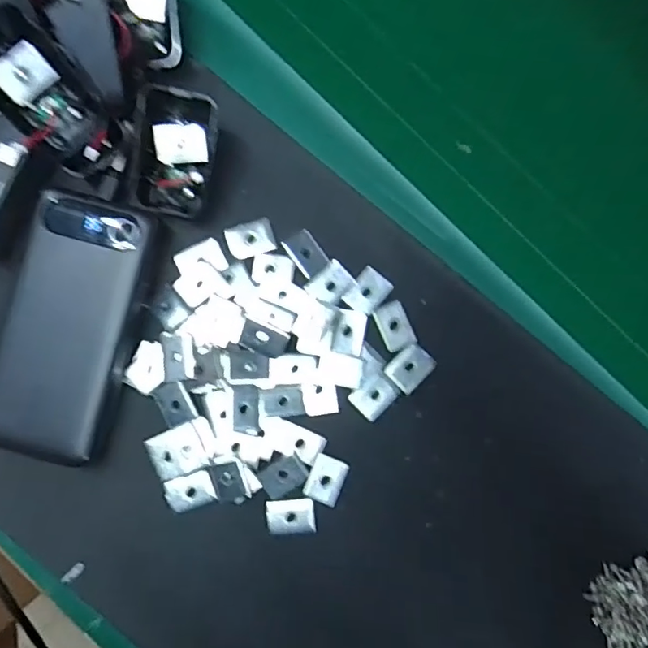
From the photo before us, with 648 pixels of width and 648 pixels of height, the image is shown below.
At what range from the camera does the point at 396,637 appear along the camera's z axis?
1.028ft

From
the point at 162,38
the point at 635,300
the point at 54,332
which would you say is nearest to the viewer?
the point at 54,332

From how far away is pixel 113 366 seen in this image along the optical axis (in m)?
0.313

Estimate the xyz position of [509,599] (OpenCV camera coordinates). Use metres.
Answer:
(0.118, 0.176, 0.321)

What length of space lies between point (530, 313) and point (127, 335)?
9.94 inches

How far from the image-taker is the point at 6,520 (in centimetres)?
32.4

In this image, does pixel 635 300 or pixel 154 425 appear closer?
pixel 154 425

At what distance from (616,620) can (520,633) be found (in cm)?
5.8

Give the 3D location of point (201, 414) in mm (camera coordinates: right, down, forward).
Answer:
(-75, 56, 322)

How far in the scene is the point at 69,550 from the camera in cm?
32.0

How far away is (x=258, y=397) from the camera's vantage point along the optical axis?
1.042ft

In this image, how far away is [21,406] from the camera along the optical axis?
307mm

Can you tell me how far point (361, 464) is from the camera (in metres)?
0.323

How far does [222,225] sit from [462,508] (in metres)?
0.237

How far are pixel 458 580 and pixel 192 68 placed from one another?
370 mm

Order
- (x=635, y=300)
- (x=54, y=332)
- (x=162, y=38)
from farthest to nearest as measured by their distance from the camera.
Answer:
(x=635, y=300) → (x=162, y=38) → (x=54, y=332)

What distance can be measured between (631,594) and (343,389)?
8.51 inches

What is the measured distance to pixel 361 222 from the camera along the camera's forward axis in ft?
1.118

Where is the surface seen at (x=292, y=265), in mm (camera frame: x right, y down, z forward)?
(-20, -37, 333)

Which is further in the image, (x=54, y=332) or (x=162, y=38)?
(x=162, y=38)

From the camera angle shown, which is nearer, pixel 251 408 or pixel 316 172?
pixel 251 408

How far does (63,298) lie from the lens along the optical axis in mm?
315

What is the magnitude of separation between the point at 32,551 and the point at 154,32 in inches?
13.09
